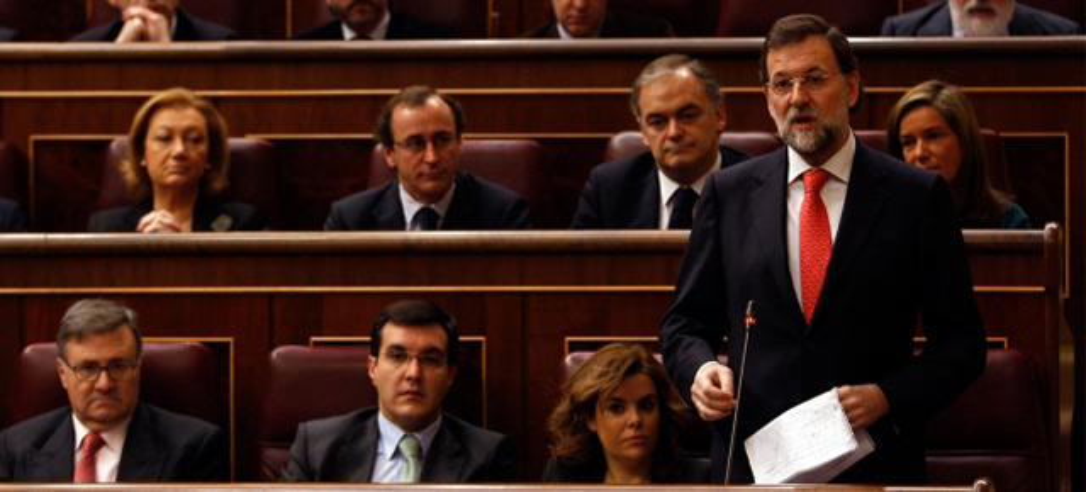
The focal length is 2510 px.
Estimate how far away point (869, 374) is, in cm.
426.3
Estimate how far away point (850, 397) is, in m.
4.15
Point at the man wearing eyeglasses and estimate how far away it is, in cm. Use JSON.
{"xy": [823, 273], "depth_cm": 429.0}
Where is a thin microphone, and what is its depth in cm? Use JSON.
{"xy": [740, 384], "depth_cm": 413.3}
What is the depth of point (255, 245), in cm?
546.5
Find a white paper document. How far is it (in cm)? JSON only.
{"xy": [806, 443], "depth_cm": 413.8}
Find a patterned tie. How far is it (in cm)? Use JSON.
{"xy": [813, 240], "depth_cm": 431.3}
